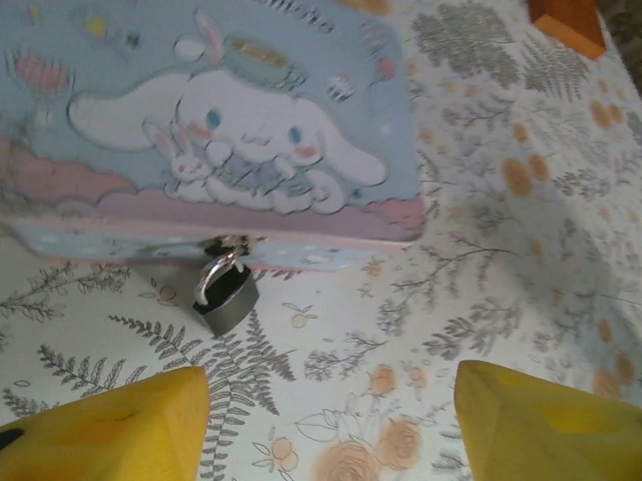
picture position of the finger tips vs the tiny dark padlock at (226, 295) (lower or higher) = lower
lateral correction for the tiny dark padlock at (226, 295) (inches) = left by 2
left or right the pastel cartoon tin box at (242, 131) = left
